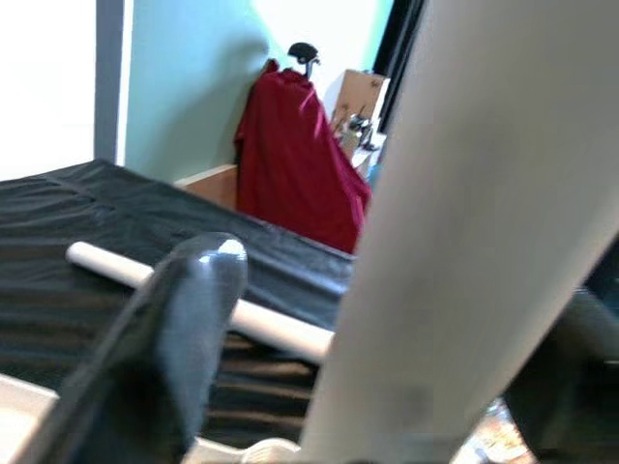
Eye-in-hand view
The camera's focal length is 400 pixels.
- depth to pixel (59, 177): 27.5 in
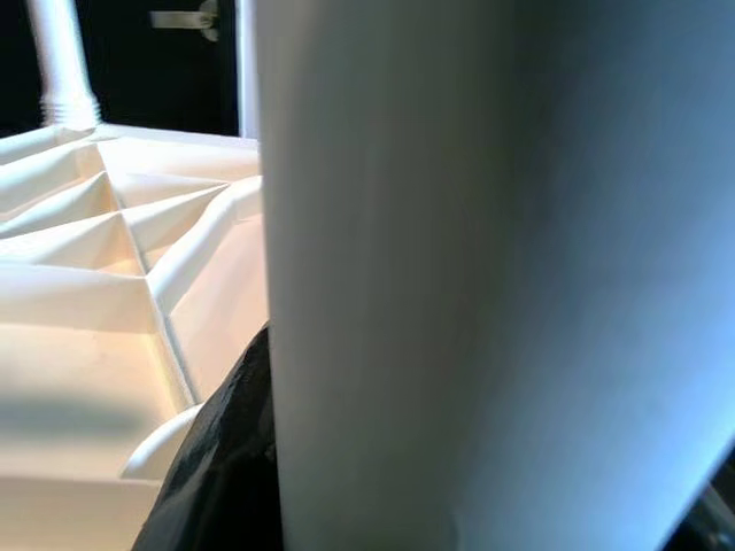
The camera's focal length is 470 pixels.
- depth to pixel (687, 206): 1.9 in
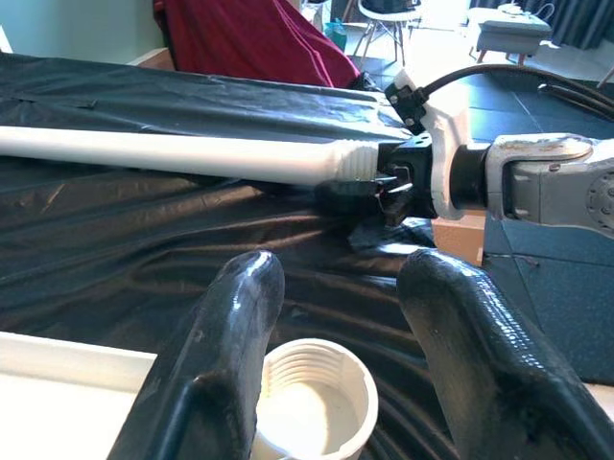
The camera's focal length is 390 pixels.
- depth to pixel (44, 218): 12.1 in
